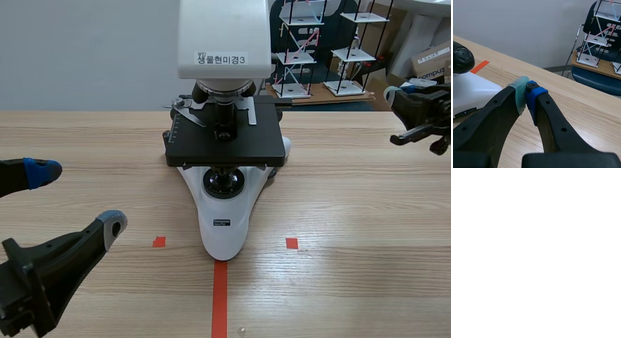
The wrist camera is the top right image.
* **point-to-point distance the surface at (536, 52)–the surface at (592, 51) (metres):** 0.500
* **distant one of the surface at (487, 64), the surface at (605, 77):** surface at (605, 77)
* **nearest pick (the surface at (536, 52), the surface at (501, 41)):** surface at (501, 41)
